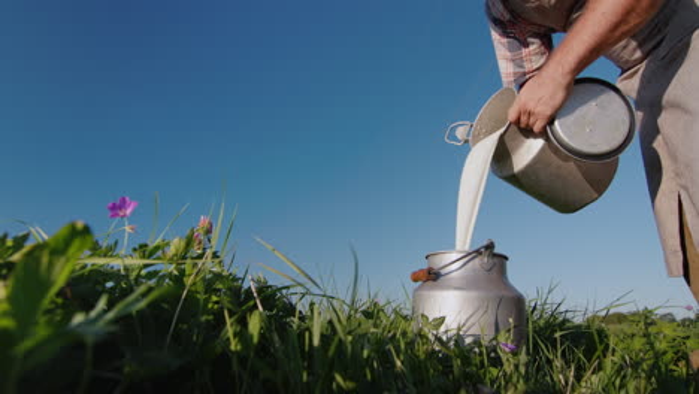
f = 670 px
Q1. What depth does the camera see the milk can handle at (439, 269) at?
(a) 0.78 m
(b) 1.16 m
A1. (b)

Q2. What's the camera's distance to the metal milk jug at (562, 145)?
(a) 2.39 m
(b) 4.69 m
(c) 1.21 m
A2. (c)

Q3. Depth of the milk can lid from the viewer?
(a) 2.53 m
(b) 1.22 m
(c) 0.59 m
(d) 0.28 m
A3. (b)

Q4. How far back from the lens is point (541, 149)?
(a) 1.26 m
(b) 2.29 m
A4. (a)

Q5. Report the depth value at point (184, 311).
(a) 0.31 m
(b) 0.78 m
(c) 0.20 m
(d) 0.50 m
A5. (b)

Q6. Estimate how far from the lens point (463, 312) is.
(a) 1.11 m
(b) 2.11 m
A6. (a)

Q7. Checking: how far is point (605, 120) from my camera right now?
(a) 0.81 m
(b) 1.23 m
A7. (b)

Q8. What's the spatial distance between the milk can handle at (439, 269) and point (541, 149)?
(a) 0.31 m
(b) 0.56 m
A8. (a)

